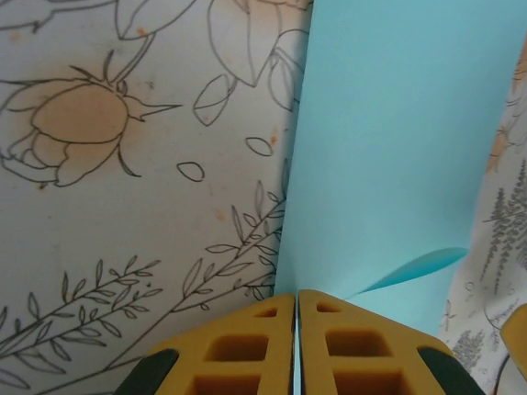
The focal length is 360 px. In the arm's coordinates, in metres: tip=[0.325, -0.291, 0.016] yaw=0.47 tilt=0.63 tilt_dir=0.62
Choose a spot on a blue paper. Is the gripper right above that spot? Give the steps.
Blue paper: pixel (417, 36)
Spot straight below the gripper: (285, 298)
Gap right in the picture ~ 0.043 m
Gap up in the picture ~ 0.065 m
Picture right, in the arm's axes = (cos(yaw), sin(yaw)) = (cos(0.47), sin(0.47)) = (0.892, 0.453)
Picture up, in the arm's axes = (-sin(yaw), cos(yaw)) = (-0.453, 0.892)
Move = gap right * picture right + gap up * picture up = 0.043 * (0.892, 0.453) + 0.065 * (-0.453, 0.892) = (0.009, 0.077) m
Goal = tip + move = (0.325, -0.291) + (0.009, 0.077) = (0.334, -0.214) m
Distance to move = sqrt(0.009**2 + 0.077**2) = 0.078 m
Lined up (within 0.02 m)? 0.078 >= 0.02, so no
